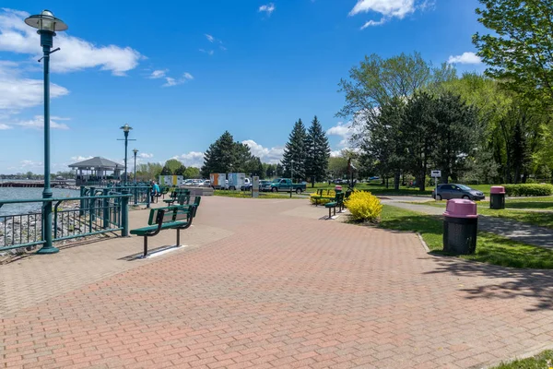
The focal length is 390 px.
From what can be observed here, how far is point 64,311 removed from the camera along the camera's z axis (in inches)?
173

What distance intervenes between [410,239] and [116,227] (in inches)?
320

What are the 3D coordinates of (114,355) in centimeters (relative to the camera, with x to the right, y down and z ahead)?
(-139, 147, 334)

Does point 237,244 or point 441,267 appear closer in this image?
point 441,267

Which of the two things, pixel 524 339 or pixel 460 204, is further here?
pixel 460 204

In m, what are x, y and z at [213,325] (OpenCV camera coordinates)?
(-0.65, 1.46, 4.03)

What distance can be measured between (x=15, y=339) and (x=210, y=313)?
73.2 inches

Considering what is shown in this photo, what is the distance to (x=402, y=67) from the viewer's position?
43.6 m

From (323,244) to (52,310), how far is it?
6.11 meters

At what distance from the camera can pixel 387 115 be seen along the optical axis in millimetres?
44625

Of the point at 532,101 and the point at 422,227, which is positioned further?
the point at 532,101

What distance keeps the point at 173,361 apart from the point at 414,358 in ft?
6.62

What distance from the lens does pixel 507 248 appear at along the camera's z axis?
28.3ft

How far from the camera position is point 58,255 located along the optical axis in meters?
7.68

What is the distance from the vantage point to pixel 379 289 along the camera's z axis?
543cm

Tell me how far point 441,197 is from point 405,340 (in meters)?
28.8

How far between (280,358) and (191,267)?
145 inches

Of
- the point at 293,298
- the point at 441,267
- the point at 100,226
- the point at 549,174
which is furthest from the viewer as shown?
the point at 549,174

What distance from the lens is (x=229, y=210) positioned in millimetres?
18703

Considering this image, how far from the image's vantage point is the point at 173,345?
3.54 m

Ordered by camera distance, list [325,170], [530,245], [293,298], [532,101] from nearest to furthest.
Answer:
[293,298] → [530,245] → [532,101] → [325,170]

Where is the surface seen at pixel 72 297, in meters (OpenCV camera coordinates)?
(-2.58, 1.43, 4.91)

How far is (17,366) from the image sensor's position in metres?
3.13
